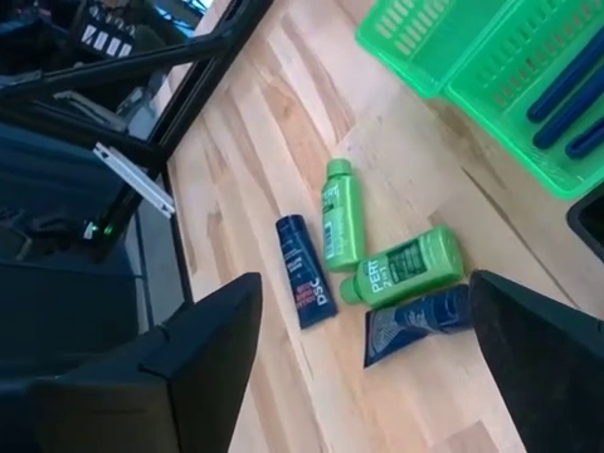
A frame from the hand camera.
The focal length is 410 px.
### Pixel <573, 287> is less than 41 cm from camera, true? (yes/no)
yes

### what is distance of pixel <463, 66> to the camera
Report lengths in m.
0.245

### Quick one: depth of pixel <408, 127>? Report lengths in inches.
13.4

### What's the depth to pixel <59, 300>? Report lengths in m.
2.493

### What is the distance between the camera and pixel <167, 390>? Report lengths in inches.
2.4

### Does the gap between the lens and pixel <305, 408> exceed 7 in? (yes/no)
yes

